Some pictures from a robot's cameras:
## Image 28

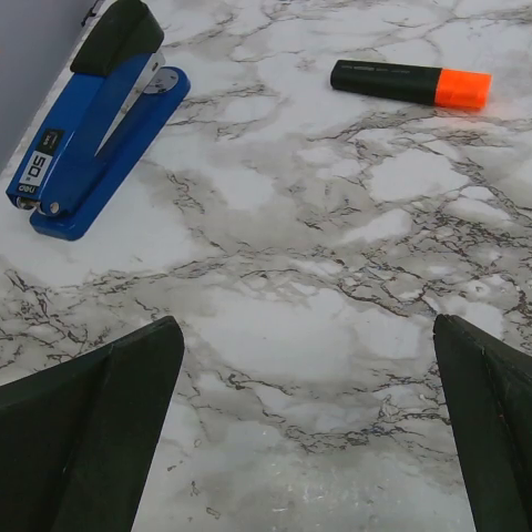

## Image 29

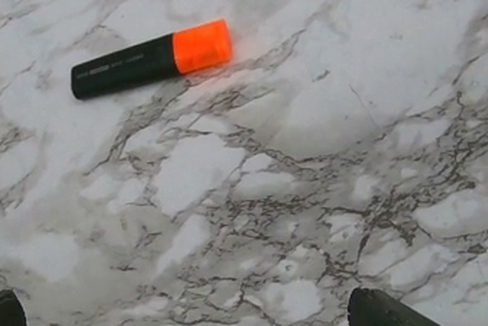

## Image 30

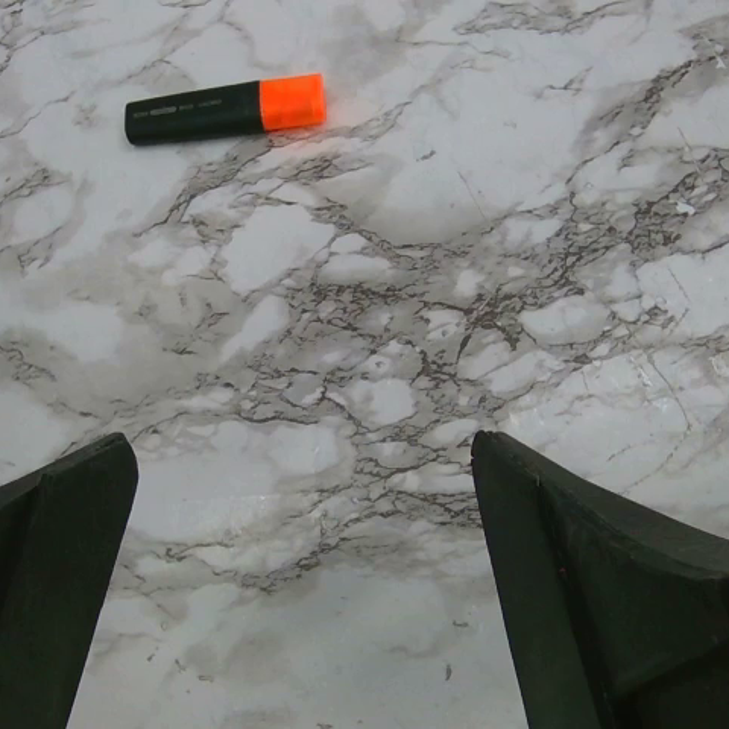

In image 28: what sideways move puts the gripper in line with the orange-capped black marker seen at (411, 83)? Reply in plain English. About 6.3 centimetres to the right, I think.
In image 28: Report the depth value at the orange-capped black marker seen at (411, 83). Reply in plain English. That's 28.3 centimetres.
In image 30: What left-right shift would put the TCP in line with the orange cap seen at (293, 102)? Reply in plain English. Estimate: 1.0 centimetres to the left.
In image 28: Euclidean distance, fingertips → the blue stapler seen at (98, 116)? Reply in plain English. About 19.2 centimetres from the blue stapler seen at (98, 116).
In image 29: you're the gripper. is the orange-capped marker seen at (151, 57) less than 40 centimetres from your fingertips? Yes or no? yes
